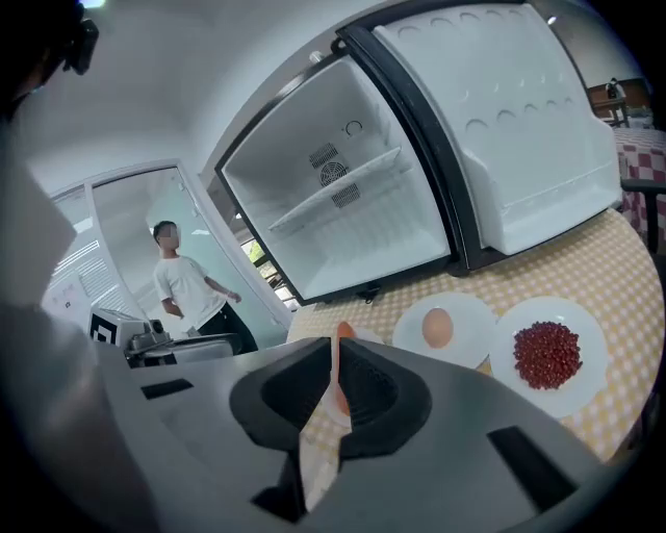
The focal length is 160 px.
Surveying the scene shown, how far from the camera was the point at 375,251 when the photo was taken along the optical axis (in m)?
0.463

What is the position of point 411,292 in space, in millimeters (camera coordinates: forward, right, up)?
(317, 167, -64)

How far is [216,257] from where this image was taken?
137.3 cm

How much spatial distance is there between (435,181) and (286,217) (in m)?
0.325

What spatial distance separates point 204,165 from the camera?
1.217 metres

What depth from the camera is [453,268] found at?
269mm

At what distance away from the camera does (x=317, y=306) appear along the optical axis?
0.497 metres

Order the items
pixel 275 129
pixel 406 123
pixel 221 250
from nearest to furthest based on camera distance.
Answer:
pixel 406 123, pixel 275 129, pixel 221 250

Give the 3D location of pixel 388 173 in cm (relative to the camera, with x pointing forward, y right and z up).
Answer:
(40.7, 15.7, 25.8)

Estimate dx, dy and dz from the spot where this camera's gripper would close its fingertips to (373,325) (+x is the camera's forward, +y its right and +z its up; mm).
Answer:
(195, 85, -74)

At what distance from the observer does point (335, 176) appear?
1.473ft

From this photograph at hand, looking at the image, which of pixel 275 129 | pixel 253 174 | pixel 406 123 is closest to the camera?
pixel 406 123

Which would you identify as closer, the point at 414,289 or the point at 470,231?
the point at 470,231

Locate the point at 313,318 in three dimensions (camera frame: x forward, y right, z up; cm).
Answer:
(45.1, -6.1, -16.5)

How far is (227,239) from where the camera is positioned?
141.2 cm

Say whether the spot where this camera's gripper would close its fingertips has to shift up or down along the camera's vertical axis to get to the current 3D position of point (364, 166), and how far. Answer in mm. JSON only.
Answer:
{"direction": "up", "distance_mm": 236}

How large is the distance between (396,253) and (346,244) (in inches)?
8.43

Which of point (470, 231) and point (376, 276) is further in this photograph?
point (376, 276)

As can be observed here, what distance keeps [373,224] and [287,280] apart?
1.033 feet

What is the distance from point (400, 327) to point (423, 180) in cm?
25.6

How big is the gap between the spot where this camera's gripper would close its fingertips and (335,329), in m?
0.268

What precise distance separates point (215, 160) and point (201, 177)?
270 mm

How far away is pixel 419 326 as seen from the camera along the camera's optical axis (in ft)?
0.757

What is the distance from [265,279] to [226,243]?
58.2 centimetres

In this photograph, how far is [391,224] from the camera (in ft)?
1.548

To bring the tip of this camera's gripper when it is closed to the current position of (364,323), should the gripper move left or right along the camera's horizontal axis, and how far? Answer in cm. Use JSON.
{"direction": "right", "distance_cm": 7.2}

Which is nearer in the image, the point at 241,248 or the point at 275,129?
the point at 275,129
